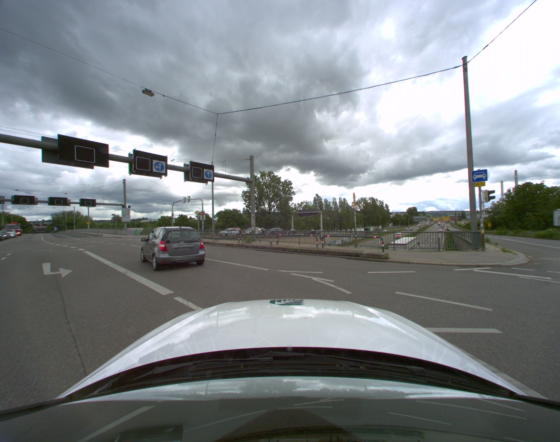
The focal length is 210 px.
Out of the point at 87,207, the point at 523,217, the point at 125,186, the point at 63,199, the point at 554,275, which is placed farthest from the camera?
the point at 523,217

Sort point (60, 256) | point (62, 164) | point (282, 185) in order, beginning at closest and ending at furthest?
1. point (62, 164)
2. point (60, 256)
3. point (282, 185)

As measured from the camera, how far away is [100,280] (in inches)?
251

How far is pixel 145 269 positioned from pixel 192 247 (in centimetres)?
228

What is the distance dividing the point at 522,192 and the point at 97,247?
256 ft

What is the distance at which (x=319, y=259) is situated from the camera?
30.5ft

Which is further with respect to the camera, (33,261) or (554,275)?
(33,261)

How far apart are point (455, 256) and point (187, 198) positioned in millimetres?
35026

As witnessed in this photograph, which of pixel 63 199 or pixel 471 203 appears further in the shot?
pixel 63 199

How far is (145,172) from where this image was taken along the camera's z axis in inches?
487

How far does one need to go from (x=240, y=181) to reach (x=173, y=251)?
11962 mm

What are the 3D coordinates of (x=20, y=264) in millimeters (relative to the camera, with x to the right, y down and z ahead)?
(-12528, 2117, 9979)

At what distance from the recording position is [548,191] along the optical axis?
43.7 metres

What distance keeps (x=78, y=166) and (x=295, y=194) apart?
60060mm

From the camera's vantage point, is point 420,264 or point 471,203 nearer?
point 420,264

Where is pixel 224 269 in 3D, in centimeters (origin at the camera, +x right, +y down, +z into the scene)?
(-218, 179, 766)

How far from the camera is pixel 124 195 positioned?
126 feet

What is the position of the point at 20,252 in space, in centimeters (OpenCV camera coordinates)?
(-2074, 252, 1652)

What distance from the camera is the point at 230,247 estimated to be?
15772mm

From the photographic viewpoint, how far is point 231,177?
17.5 m

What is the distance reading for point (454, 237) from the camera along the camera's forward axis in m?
10.8

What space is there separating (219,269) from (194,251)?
1.09 metres

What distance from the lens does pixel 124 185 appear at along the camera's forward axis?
38514 mm
